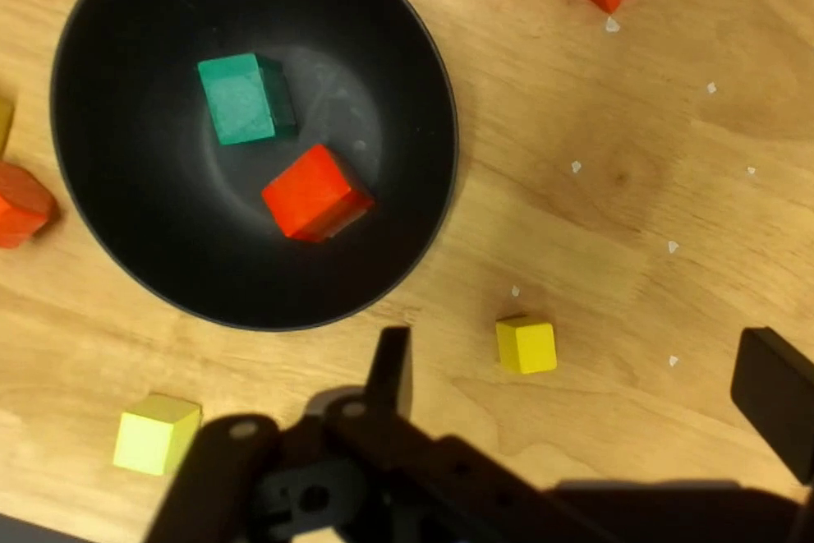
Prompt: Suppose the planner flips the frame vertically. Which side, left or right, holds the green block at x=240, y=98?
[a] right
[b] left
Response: b

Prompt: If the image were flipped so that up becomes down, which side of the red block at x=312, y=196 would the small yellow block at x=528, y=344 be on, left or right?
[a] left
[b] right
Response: b

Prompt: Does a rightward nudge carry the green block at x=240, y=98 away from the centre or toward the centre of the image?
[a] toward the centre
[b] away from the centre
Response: a

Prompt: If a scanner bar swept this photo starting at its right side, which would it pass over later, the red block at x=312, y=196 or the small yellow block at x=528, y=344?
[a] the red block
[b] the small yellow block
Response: a

